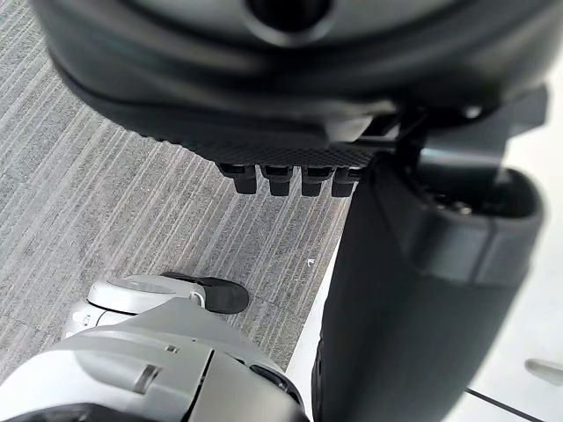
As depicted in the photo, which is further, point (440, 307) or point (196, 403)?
point (196, 403)

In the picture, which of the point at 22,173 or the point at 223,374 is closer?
the point at 223,374

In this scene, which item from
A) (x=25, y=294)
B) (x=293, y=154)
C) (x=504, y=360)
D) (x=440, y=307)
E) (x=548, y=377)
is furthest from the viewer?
(x=25, y=294)

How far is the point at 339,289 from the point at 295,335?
602 millimetres

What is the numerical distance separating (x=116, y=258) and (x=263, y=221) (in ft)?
1.029

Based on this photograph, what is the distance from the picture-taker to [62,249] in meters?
0.518

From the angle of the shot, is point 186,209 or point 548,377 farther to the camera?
point 186,209

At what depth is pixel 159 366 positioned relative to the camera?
9.1 cm

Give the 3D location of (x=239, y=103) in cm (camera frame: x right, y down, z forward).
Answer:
(-1.0, -2.2, 4.9)

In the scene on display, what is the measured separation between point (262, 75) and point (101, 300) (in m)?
0.299

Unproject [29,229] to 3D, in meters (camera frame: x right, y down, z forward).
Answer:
(-0.514, 0.011, 0.507)

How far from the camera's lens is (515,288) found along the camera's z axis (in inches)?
1.91

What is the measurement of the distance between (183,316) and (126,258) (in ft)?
1.583

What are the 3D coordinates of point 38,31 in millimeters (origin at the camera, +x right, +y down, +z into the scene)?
(-572, -429, 569)

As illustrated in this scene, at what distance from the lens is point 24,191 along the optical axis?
513 millimetres

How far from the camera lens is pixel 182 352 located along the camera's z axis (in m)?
0.100

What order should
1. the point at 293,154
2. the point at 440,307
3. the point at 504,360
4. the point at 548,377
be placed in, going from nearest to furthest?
the point at 440,307 → the point at 293,154 → the point at 548,377 → the point at 504,360

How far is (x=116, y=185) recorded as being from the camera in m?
0.561

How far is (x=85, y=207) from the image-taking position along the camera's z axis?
0.539 metres

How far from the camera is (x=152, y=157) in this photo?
0.589 metres

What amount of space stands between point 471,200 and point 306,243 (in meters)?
0.602

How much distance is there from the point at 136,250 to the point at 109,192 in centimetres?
13.5

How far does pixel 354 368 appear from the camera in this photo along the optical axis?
0.202 ft
